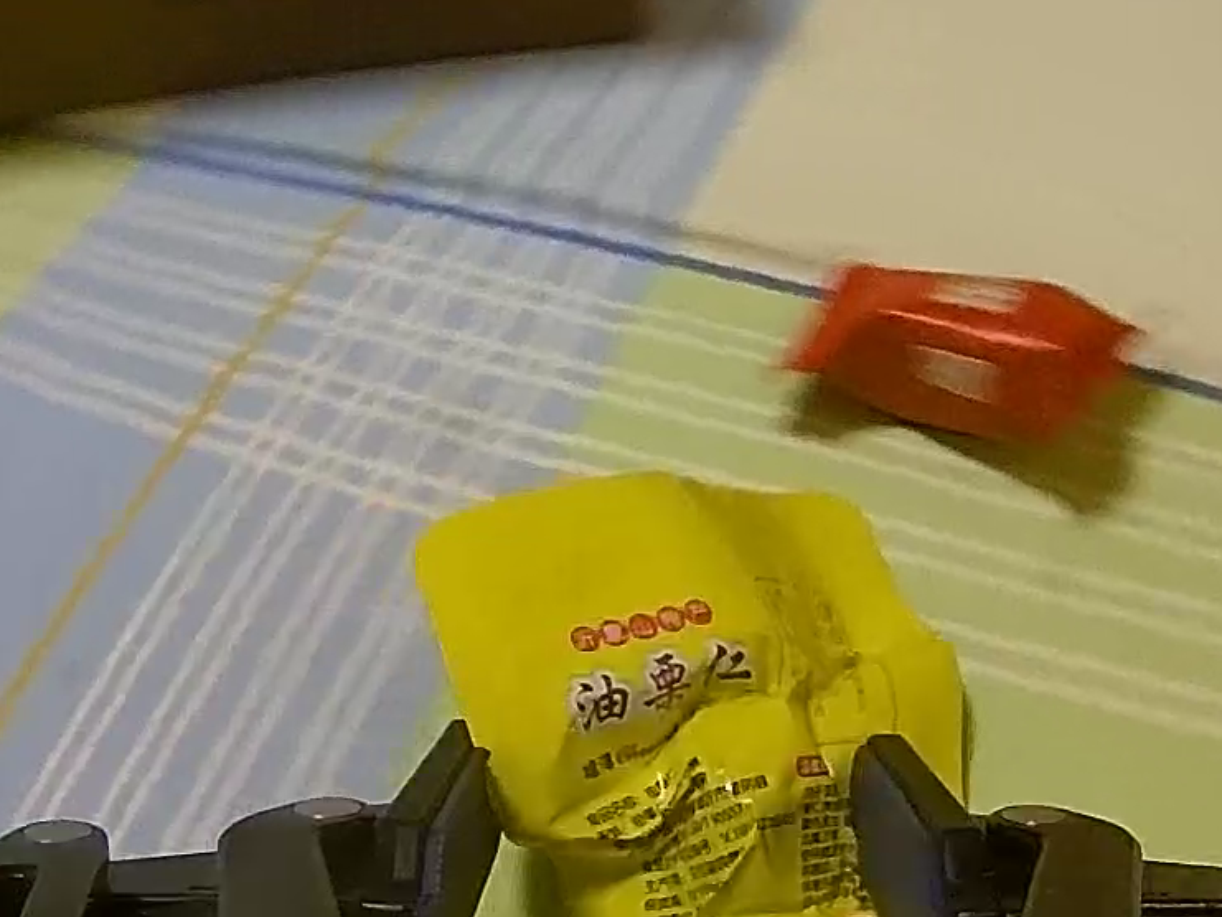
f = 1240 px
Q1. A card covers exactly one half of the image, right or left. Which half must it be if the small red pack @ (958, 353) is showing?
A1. Left

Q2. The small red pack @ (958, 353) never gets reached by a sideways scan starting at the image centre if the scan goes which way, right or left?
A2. Left

